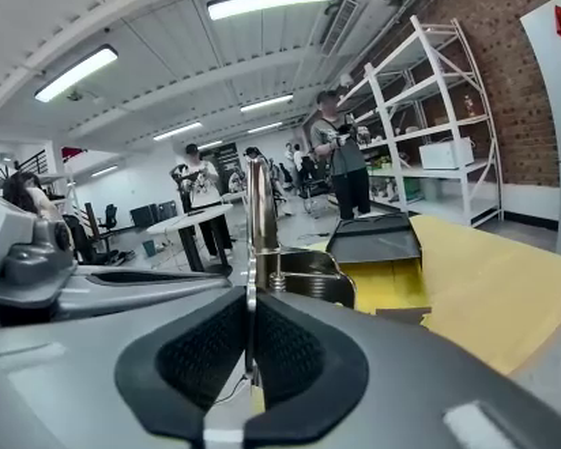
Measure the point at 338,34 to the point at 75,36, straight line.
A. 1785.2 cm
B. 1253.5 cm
B
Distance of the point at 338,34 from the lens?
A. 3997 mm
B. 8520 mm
B
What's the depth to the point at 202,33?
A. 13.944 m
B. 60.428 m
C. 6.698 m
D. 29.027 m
C
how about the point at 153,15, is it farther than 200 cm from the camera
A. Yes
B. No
A
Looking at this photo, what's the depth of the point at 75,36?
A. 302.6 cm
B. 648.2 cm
A
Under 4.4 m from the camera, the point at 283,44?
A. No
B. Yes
A
